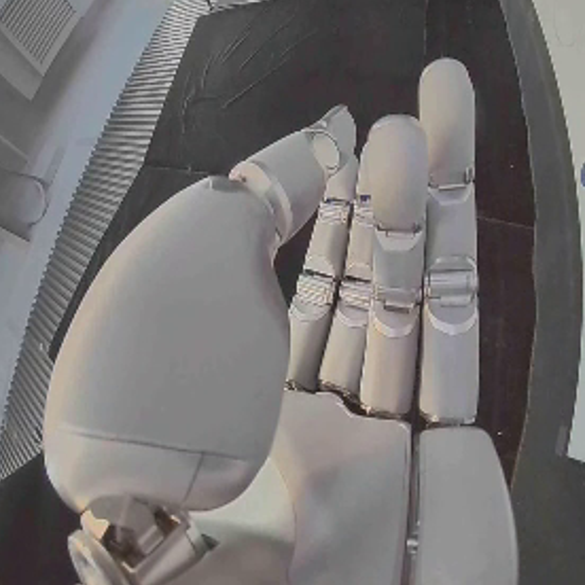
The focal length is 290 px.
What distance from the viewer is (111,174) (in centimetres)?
137.3

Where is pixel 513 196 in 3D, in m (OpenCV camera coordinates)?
(0.738, -0.214, 0.781)

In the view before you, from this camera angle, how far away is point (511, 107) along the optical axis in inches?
31.49

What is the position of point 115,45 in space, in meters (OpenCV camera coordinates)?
(-1.281, -1.400, 1.496)

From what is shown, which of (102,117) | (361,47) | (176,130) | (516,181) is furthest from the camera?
(102,117)

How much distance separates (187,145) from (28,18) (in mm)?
1514

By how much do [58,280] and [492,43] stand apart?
2339 mm

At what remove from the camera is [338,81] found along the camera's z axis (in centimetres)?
100.3

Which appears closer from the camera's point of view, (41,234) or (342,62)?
(342,62)

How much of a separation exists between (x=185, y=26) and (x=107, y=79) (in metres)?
0.653

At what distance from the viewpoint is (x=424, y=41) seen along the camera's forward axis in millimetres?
916

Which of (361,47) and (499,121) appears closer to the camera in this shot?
(499,121)

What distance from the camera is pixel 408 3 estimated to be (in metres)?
0.960

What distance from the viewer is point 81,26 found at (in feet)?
4.513

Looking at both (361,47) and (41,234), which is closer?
(361,47)

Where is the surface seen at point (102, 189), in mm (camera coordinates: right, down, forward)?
(-1084, -438, 1371)

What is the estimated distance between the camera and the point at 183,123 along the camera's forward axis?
1.231 metres

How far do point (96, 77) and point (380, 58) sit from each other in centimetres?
187.4

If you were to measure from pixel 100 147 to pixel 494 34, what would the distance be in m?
2.205

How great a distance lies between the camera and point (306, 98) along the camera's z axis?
1036 mm

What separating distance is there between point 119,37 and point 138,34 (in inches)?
5.89

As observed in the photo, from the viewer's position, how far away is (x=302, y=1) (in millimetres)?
1133

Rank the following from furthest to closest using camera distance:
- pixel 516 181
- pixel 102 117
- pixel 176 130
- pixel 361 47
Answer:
pixel 102 117, pixel 176 130, pixel 361 47, pixel 516 181
